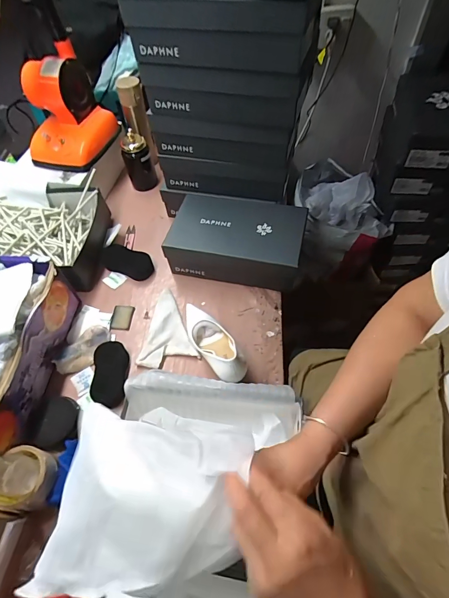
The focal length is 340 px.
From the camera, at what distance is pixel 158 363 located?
69.6 centimetres

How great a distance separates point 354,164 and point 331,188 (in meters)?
0.40

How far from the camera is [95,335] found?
2.388 feet

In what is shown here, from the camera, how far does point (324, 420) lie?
1.174 feet

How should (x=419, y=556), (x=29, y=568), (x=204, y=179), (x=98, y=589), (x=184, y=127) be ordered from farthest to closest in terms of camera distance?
(x=204, y=179) → (x=184, y=127) → (x=29, y=568) → (x=98, y=589) → (x=419, y=556)

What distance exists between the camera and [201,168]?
0.78 m

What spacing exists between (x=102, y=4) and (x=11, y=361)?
115.4cm

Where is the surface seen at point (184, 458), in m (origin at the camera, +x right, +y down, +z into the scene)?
(-0.040, 0.159, 0.340)

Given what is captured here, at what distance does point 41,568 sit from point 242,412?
35.2cm

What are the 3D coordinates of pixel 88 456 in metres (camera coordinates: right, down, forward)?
(-0.149, 0.172, 0.374)

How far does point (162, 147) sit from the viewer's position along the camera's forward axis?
2.499 feet

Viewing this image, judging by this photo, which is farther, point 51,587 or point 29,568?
point 29,568

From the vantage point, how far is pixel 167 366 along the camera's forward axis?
70.6cm

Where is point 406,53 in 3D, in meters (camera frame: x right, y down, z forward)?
(0.506, -0.682, 0.951)

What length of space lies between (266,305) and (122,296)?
33.5 centimetres

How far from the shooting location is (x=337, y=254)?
104.4 cm

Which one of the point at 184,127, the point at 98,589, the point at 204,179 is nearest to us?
the point at 98,589

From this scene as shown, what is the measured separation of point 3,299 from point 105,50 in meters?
0.85

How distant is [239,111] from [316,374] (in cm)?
50.8

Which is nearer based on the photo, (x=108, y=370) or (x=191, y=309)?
(x=108, y=370)

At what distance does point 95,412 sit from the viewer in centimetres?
40.9

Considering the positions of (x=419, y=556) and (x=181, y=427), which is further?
(x=181, y=427)

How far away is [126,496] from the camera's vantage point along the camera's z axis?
13.33 inches
